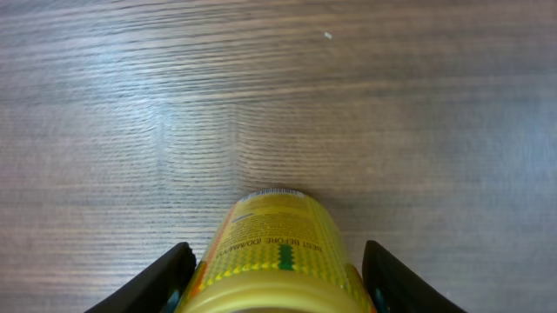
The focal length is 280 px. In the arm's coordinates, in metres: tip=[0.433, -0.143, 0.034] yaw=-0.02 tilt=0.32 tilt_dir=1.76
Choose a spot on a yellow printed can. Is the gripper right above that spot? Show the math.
Yellow printed can: pixel (278, 239)
Where the gripper would land: (283, 213)
Offset right in the image ≈ 0.002 m
Offset up in the image ≈ 0.012 m, after correcting for the viewing angle (in raw pixels, the point is below the landing spot)
Image right, in the arm's axes = (cos(yaw), sin(yaw)) = (cos(-0.02), sin(-0.02)) = (1.000, -0.020)
Image up, in the arm's axes = (-sin(yaw), cos(yaw)) = (0.020, 1.000)
Move = offset right × image right + offset up × image up = 0.002 × (1.000, -0.020) + 0.012 × (0.020, 1.000) = (0.002, 0.012) m
Target = tip + move = (0.433, -0.143) + (0.002, 0.012) = (0.435, -0.131) m
Distance to move = √(0.002² + 0.012²) = 0.012 m
Lined up (within 0.02 m)? 0.012 < 0.02, so yes
